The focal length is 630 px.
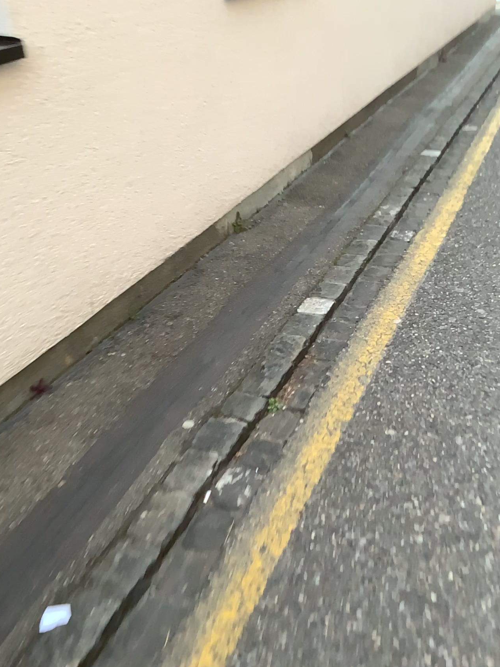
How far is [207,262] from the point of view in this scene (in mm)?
2983

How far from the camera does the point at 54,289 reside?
2140mm

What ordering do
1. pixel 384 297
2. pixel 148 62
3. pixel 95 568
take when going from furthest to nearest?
pixel 384 297 > pixel 148 62 > pixel 95 568

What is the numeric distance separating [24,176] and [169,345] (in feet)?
2.58

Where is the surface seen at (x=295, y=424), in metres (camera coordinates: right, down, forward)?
(0.15, 0.29, 1.98)

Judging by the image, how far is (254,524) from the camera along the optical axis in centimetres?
162

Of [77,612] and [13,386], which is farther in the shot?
[13,386]

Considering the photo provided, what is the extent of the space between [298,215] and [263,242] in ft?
1.27

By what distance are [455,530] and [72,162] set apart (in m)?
1.64

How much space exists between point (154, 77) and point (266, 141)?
1.17 metres

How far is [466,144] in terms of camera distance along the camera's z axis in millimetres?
4467

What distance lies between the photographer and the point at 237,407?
2.03m

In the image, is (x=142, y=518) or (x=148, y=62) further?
(x=148, y=62)

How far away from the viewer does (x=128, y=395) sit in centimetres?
210

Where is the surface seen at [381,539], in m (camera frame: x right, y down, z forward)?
(0.32, 0.51, 1.53)

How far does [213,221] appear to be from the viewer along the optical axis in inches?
123

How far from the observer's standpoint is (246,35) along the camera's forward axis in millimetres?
3115

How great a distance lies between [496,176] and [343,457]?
8.74 ft

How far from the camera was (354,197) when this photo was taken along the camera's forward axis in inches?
143

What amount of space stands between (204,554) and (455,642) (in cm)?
61

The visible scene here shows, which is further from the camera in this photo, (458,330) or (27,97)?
(458,330)

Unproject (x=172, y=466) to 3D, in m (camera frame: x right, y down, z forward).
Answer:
(-0.23, 0.38, 1.80)

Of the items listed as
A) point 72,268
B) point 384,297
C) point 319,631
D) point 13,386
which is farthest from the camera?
point 384,297
